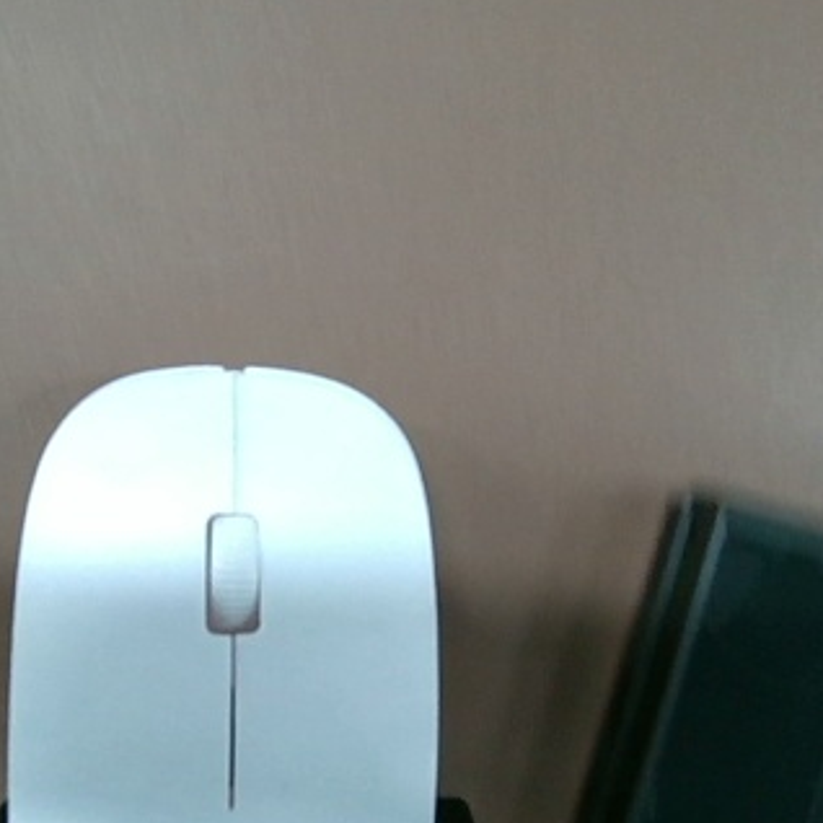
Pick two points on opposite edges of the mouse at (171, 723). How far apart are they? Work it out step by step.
Actual size ≈ 5.4 cm
Endpoints: (9, 723), (436, 723)
Apparent size = 436 − 9 = 427 px
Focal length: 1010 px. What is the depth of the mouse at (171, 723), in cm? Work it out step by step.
Depth = focal length × actual size ÷ apparent size = 1010 × 5.4 ÷ 427 = 12.8 cm
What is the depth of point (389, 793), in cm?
12.9
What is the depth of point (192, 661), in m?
0.127
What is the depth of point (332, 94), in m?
0.158
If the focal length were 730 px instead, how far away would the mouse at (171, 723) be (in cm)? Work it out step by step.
Depth = focal length × actual size ÷ apparent size = 730 × 5.4 ÷ 427 = 9.2 cm
